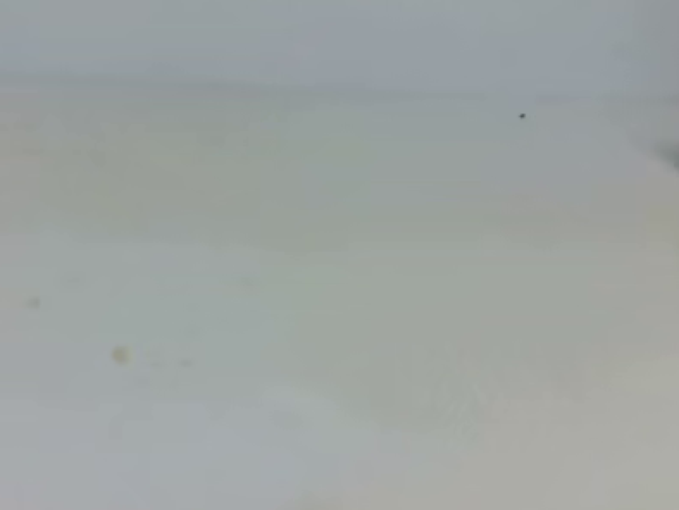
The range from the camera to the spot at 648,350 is 41 cm.
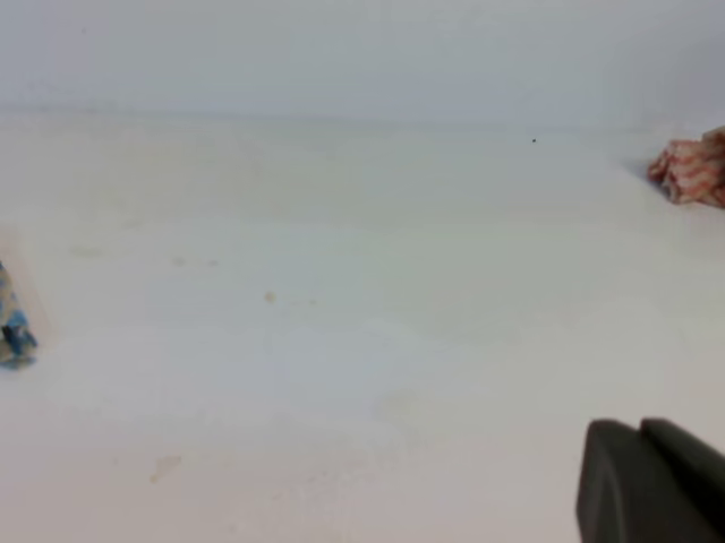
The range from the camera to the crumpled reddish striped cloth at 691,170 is 46 cm.
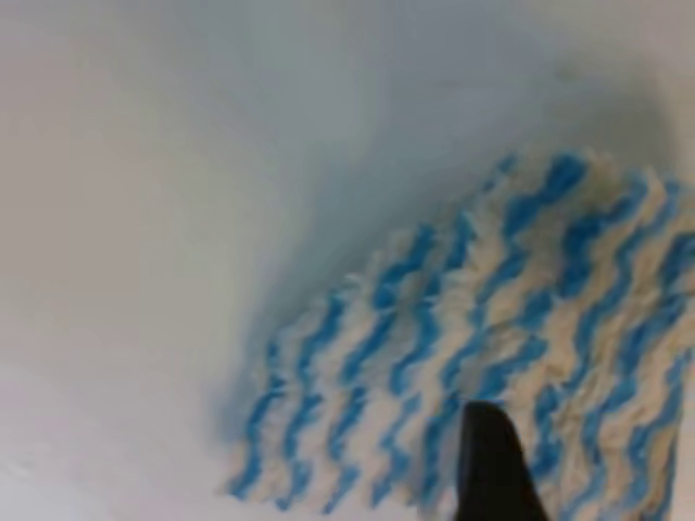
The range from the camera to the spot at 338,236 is 19 cm.
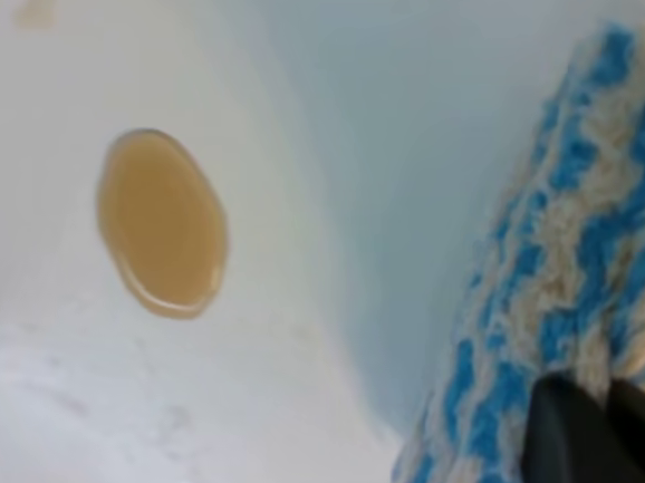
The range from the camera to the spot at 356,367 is 22 cm.
